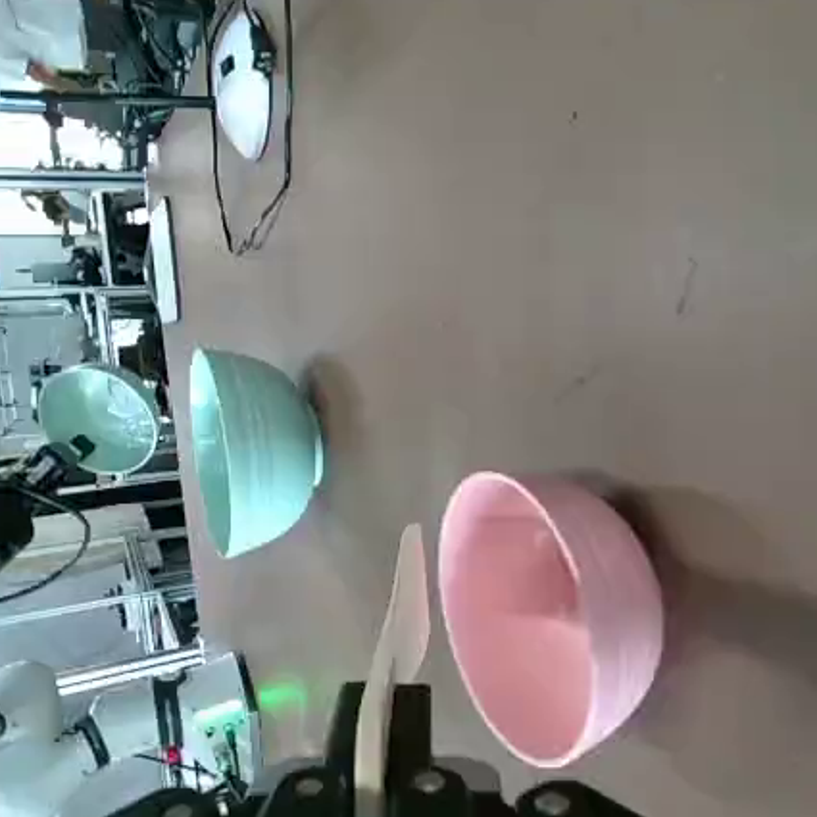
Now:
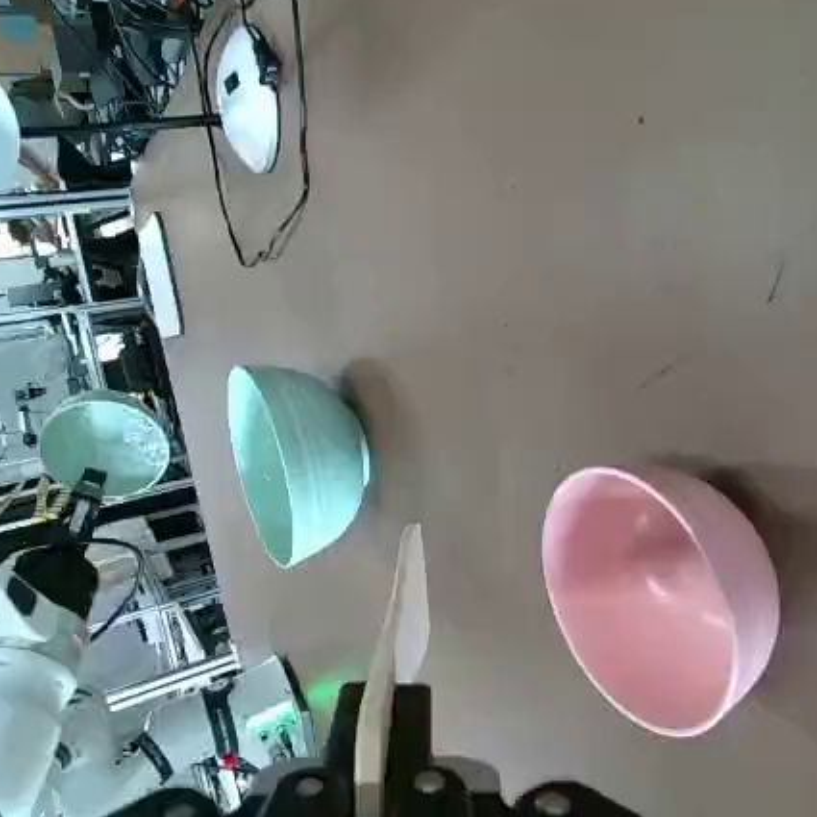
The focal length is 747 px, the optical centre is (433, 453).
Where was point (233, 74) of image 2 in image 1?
[229, 57]
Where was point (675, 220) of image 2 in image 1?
[598, 223]
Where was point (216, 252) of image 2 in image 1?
[211, 239]
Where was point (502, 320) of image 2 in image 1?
[442, 320]
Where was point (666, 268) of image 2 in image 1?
[587, 273]
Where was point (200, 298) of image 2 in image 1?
[196, 285]
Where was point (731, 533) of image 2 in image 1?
[610, 556]
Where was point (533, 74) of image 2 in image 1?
[484, 66]
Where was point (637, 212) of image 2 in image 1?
[565, 213]
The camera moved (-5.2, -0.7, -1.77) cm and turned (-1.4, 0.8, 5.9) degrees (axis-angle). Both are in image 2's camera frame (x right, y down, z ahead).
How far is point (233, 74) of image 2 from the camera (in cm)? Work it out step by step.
In image 1: (229, 57)
Lens distortion: small
With the camera's turn undone = (229, 57) rotated by (1.4, -0.8, -5.9) degrees = (174, 56)
Disparity in x = 174 − 233 = -59 px
Pixels from centre = 174 − 433 = -259 px
Depth = (focal length × move right − pixels from centre × move ahead) ÷ disparity = (747 × (-5.2) − (-259) × (-1.77)) ÷ (-59) = (-3884.4 − 458.43) ÷ (-59) = -4342.83 ÷ (-59) = 73.6 cm
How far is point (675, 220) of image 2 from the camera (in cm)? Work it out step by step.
In image 1: (598, 223)
Lens distortion: small
With the camera's turn undone = (598, 223) rotated by (1.4, -0.8, -5.9) degrees = (563, 188)
Disparity in x = 563 − 675 = -112 px
Pixels from centre = 563 − 433 = 130 px
Depth = (focal length × move right − pixels from centre × move ahead) ÷ disparity = (747 × (-5.2) − 130 × (-1.77)) ÷ (-112) = (-3884.4 − (-230.1)) ÷ (-112) = -3654.3 ÷ (-112) = 32.6 cm
